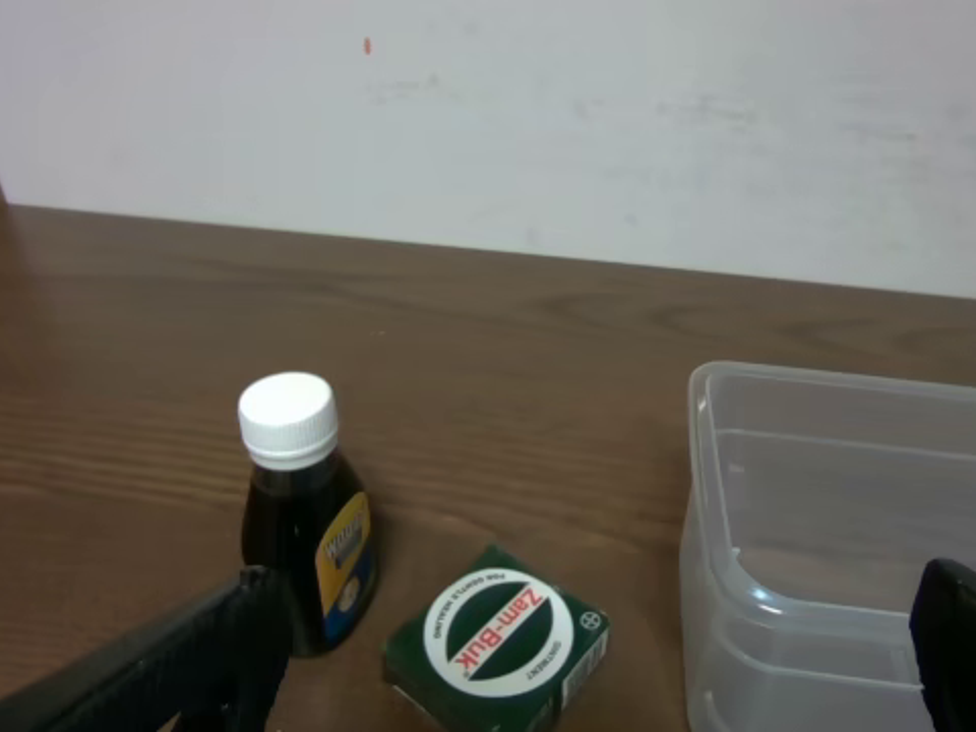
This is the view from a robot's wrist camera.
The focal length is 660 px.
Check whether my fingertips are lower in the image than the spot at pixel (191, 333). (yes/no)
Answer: yes
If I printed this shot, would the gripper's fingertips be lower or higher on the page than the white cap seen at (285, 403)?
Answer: lower
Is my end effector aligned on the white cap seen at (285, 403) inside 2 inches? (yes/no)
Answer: no
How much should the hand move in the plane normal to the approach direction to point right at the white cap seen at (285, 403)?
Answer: left by 3.9 inches, down by 1.4 inches
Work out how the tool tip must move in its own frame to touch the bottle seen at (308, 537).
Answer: left by 3.8 inches, down by 3.3 inches, forward by 4.3 inches
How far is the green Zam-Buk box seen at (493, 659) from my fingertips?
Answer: 6.5 inches
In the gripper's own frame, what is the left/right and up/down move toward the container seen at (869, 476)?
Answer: right by 5.7 inches, down by 4.9 inches
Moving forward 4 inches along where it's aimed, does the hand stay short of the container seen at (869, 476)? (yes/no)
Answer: yes
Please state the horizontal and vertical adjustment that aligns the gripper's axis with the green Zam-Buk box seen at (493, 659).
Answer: left by 1.3 inches, down by 5.1 inches
